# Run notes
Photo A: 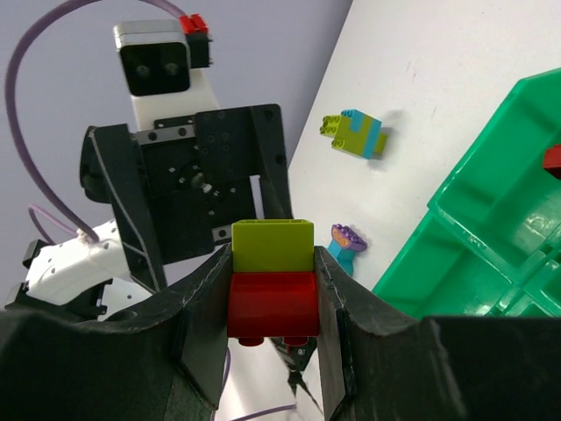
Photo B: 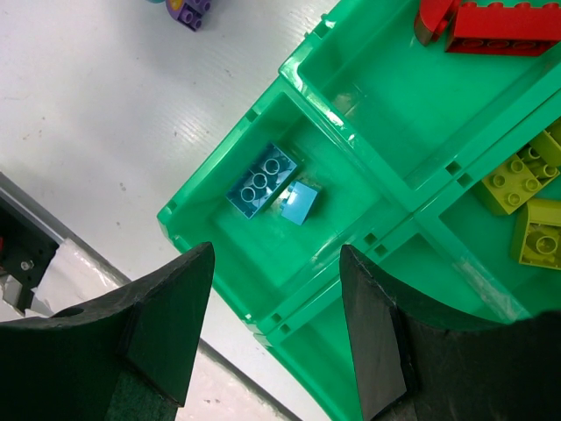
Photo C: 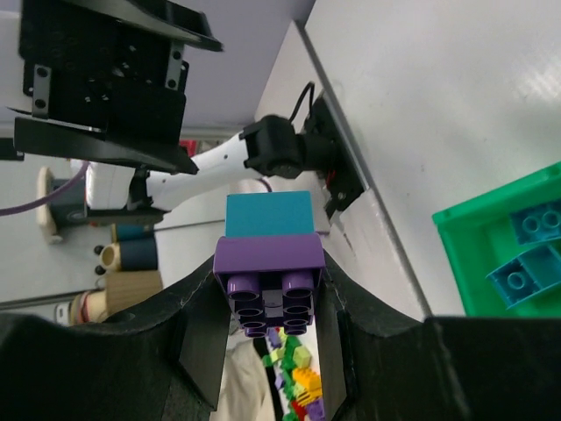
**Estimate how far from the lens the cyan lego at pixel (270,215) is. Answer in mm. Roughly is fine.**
126 mm

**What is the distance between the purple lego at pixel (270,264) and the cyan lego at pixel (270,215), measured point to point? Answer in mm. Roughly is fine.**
26 mm

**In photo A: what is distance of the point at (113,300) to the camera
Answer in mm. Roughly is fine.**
498 mm

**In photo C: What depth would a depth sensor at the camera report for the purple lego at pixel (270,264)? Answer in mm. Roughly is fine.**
105 mm

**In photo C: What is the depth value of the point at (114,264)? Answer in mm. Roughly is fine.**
2234 mm

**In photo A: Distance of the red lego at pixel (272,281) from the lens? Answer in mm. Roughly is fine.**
127 mm

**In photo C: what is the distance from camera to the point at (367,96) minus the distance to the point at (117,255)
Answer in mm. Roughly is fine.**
-1739 mm

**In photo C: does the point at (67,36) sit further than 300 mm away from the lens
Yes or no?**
no

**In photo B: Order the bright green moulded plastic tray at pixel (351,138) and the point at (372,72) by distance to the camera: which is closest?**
the bright green moulded plastic tray at pixel (351,138)

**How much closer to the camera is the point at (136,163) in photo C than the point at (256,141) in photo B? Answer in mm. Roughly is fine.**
46 mm

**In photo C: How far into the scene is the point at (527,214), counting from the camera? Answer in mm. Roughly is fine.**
290 mm

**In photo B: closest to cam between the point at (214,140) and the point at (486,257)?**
the point at (486,257)

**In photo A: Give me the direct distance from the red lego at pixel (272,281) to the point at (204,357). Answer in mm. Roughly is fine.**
42 mm

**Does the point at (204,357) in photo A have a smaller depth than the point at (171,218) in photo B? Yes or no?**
yes

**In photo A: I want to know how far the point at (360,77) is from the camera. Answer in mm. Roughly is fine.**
661 mm

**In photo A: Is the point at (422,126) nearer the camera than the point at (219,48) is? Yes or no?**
yes

